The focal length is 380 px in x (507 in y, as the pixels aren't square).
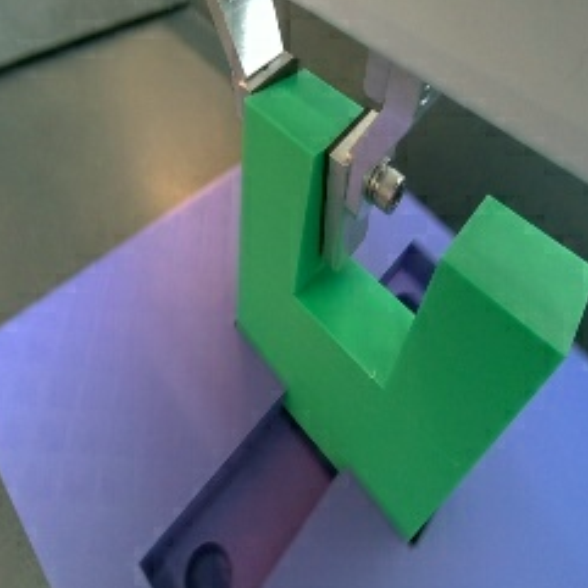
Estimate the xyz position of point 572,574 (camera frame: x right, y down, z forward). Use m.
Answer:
(0.111, 0.084, 0.154)

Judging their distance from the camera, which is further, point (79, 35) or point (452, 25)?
point (79, 35)

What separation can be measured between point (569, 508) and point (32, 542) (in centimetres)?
21.1

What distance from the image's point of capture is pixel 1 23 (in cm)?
30.7

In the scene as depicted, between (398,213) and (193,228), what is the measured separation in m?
0.122

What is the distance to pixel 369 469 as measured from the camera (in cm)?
15.0

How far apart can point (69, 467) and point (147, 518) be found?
0.109ft

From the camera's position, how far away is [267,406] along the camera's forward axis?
163 mm

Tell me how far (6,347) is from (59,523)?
0.062 m

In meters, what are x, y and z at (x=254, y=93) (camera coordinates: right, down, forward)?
(-0.012, -0.048, 0.121)

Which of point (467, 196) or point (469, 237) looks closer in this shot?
point (469, 237)

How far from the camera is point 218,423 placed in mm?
156

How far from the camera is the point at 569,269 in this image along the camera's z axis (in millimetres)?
96

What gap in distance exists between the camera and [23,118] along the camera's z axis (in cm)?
29.1

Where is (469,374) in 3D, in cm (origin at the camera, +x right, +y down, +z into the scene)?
(4.6, 1.6, 10.1)

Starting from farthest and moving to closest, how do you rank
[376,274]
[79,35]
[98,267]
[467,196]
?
1. [79,35]
2. [467,196]
3. [376,274]
4. [98,267]

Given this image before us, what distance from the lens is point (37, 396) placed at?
5.79 inches

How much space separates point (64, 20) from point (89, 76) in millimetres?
51

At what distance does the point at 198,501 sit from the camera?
0.148 meters

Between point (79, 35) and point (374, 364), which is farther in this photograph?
point (79, 35)

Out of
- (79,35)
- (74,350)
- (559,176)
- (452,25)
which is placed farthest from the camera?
(79,35)

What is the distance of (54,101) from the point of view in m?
0.306

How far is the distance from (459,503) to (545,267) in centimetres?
9.5
